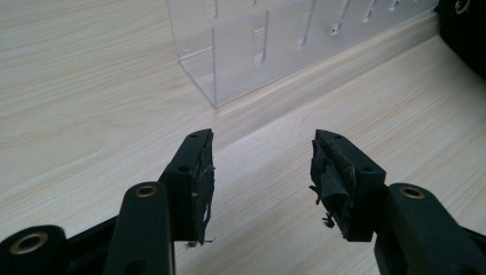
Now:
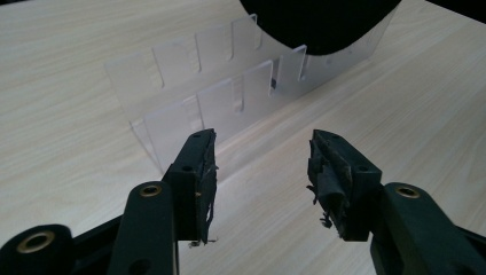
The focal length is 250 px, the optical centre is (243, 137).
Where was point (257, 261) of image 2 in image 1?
[316, 198]
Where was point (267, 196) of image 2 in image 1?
hidden
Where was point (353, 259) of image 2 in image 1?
hidden
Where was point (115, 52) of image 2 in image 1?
out of view
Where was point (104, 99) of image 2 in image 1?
[150, 32]
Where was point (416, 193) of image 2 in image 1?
on the gripper
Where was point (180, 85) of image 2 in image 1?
[233, 18]
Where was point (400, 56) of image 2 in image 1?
hidden
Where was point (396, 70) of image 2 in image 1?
hidden
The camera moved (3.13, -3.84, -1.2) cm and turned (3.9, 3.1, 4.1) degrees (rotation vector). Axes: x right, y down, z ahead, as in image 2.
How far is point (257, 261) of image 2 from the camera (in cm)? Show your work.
Match in image 1: (316, 198)
Lens distortion: small
Corrected for the turn = (316, 198) rotated by (-3.9, -3.1, -4.1) degrees = (308, 210)
Shift in x = 308 - 257 = 51 px
Pixels from centre = 308 - 243 = 65 px
Depth = (focal length * move right - pixels from centre * move ahead) / shift = (250 * 3.13 - 65 * (-1.2)) / 51 = (782.5 - (-78)) / 51 = 860.5 / 51 = 16.9 cm
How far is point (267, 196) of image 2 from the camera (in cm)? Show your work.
Match in image 1: hidden, so can't triangulate
Estimated depth: about 19.6 cm
